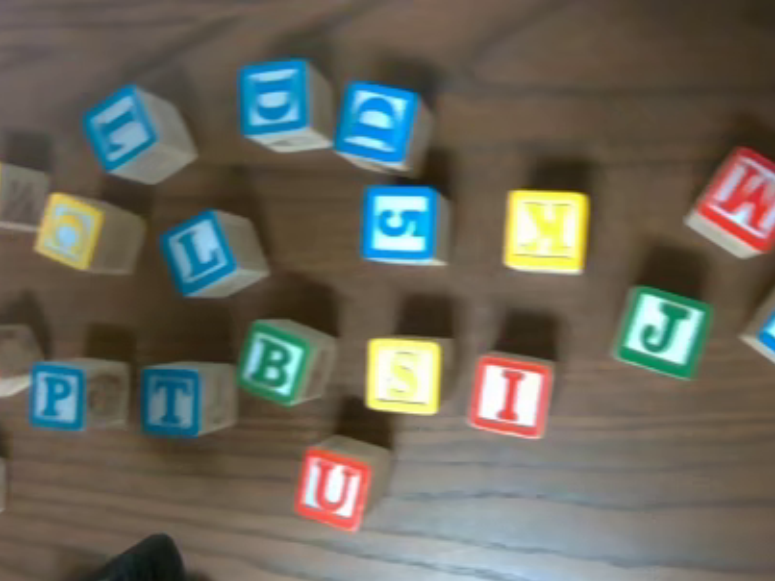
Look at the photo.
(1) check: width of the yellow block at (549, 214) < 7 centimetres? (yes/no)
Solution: yes
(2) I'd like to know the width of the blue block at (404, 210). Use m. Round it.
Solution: approx. 0.03 metres
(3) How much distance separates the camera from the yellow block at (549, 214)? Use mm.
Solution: approx. 246 millimetres
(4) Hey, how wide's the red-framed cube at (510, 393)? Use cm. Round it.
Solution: approx. 3 centimetres
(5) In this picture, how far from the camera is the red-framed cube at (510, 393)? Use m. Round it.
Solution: approx. 0.25 metres
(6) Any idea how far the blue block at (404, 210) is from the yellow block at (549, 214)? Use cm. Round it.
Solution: approx. 6 centimetres
